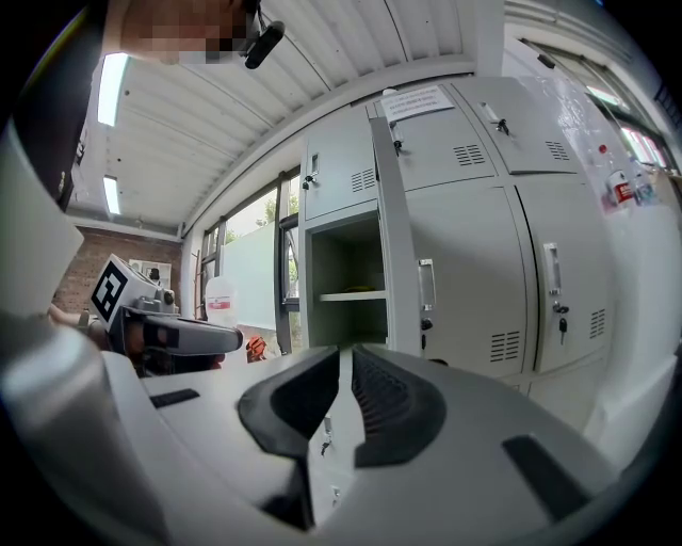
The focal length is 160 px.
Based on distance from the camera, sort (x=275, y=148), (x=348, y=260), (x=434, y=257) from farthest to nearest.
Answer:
(x=275, y=148) > (x=348, y=260) > (x=434, y=257)

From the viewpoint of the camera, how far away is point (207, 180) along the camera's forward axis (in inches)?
73.98

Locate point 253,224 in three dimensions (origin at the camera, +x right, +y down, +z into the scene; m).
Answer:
(-1.306, -0.637, 2.071)

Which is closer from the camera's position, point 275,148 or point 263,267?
point 275,148

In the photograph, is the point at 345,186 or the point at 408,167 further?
the point at 345,186

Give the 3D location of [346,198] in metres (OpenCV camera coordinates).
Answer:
(0.005, -0.202, 0.441)

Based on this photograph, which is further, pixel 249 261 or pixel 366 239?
pixel 249 261

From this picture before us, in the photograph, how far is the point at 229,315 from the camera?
3.864ft

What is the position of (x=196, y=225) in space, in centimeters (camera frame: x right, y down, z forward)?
(-313.2, -92.3, 263.5)

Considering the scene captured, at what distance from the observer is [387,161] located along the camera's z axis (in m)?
0.14

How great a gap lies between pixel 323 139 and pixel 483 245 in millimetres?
626

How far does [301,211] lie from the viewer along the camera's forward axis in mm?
523

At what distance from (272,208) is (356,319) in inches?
69.95

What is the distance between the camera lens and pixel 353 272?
786 mm

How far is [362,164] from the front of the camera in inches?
16.73

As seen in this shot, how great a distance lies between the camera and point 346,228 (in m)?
0.52

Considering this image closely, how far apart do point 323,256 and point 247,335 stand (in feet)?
6.87

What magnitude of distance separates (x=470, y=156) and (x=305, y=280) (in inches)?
22.29

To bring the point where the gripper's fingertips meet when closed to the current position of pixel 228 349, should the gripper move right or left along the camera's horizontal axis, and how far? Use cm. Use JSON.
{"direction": "left", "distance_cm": 11.5}

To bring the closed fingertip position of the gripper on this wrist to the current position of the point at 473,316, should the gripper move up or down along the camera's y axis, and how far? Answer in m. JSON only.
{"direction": "down", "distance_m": 0.043}

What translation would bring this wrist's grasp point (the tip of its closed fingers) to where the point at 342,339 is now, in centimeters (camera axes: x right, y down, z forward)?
(-0.3, 24.2, 53.7)

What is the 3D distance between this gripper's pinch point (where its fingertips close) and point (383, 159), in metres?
0.17

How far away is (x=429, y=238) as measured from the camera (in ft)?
1.08

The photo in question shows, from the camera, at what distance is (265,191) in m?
1.93

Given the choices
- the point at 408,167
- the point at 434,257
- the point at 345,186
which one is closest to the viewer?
the point at 434,257

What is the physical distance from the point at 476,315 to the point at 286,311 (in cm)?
156.8

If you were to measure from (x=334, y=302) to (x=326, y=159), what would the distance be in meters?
0.52
